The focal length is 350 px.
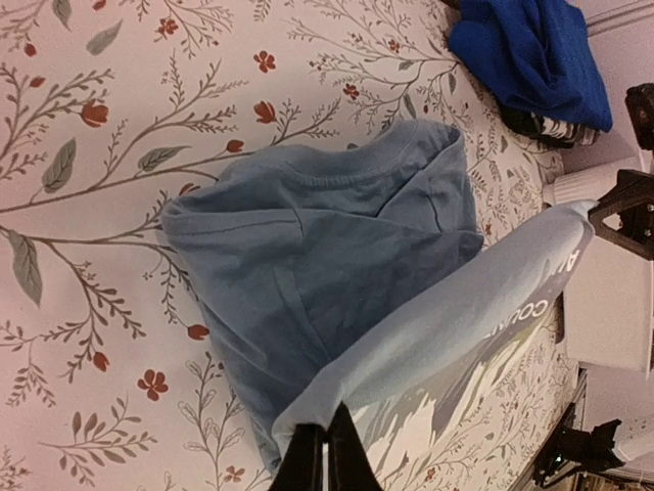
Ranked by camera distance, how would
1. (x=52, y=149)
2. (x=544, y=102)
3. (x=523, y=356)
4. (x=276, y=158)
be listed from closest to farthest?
1. (x=52, y=149)
2. (x=276, y=158)
3. (x=544, y=102)
4. (x=523, y=356)

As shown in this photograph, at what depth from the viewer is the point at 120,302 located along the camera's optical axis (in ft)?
0.52

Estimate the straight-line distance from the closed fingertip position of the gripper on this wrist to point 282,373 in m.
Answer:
0.10

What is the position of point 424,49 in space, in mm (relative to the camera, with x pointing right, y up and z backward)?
(107, 202, -321)

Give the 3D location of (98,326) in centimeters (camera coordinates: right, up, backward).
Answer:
(-11.5, -4.4, -14.9)

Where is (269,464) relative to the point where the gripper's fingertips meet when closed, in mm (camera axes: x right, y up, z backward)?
(-36, -93, -98)

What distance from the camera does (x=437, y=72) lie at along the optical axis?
328mm

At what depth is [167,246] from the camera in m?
0.17

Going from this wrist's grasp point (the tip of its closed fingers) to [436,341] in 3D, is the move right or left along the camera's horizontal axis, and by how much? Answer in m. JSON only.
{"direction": "right", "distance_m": 0.045}

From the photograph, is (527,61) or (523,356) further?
(523,356)

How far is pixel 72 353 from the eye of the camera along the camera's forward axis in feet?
0.46

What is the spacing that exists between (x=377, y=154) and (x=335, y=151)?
31 millimetres

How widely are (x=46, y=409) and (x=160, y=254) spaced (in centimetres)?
10.9

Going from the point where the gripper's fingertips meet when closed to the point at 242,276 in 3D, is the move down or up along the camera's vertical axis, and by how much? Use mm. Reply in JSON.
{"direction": "up", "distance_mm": 33}

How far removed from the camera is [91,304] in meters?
0.15

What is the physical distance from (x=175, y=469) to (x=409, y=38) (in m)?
0.41

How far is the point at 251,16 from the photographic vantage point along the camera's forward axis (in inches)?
8.27

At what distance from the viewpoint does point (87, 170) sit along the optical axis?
151 millimetres

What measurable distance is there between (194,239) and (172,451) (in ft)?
0.40

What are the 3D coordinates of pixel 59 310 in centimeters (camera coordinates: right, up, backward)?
(-13.2, -3.5, -13.8)

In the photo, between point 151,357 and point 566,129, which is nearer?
point 151,357

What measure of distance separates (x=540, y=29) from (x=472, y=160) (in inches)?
8.19

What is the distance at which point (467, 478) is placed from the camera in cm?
32.0

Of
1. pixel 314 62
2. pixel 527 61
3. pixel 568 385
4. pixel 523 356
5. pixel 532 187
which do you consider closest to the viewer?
pixel 314 62

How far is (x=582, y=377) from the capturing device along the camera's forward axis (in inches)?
23.85

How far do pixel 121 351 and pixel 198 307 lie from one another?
1.97 inches
